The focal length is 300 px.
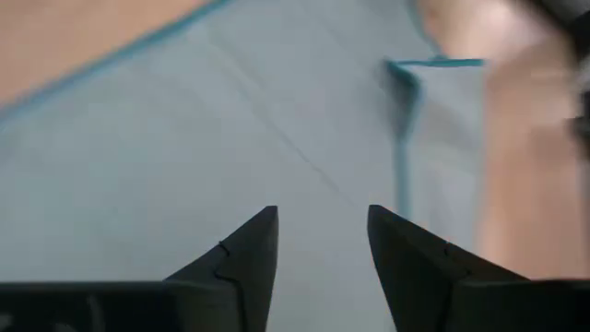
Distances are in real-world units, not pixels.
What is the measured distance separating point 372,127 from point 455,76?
141 mm

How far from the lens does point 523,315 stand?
4.3 centimetres

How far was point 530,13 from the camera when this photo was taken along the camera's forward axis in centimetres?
44.8

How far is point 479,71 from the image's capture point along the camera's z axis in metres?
0.318

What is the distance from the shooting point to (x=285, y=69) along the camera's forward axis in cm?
19.8

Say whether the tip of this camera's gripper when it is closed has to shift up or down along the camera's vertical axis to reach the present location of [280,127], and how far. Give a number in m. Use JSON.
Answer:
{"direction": "up", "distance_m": 0.044}

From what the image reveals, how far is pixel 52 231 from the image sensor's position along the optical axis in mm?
118

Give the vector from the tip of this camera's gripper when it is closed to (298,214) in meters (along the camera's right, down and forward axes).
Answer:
(-0.010, 0.007, 0.059)

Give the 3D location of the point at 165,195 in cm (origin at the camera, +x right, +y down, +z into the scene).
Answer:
(-6.2, 1.3, 14.1)

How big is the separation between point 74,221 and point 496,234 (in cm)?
28.4

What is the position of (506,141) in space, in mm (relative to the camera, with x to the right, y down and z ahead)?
(209, -27, 296)

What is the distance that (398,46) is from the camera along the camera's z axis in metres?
0.265

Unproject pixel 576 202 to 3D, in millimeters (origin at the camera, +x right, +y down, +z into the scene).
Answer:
(303, 36, 320)

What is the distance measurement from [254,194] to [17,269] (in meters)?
0.099

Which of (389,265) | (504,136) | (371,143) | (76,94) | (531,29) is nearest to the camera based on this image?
(389,265)

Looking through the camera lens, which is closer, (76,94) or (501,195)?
(76,94)

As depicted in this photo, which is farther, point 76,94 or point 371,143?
point 371,143

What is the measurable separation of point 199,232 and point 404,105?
186 millimetres

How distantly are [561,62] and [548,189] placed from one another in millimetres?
263

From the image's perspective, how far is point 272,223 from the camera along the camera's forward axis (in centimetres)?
9.0

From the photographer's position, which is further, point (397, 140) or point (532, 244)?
point (532, 244)

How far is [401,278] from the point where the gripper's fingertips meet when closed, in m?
0.036

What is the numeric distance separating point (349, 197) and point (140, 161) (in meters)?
0.119

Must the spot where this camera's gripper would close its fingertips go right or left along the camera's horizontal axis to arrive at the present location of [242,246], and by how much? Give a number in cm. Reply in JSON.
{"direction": "left", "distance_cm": 2.3}

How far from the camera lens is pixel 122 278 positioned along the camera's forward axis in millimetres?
123

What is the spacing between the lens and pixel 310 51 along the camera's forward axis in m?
0.215

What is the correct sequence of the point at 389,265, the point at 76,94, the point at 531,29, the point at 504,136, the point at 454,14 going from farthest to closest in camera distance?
1. the point at 531,29
2. the point at 454,14
3. the point at 504,136
4. the point at 76,94
5. the point at 389,265
